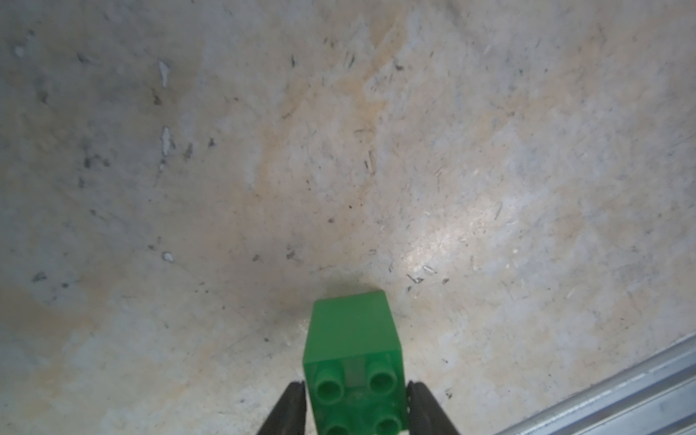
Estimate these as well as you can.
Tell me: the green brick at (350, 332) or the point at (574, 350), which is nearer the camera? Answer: the green brick at (350, 332)
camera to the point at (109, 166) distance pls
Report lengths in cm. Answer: 10.0 cm
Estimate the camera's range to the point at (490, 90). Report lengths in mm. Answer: 101 mm
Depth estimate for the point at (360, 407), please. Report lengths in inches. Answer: 3.2 in
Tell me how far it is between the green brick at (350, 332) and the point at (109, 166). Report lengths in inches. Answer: 4.1 in
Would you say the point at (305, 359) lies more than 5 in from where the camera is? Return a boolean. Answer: false
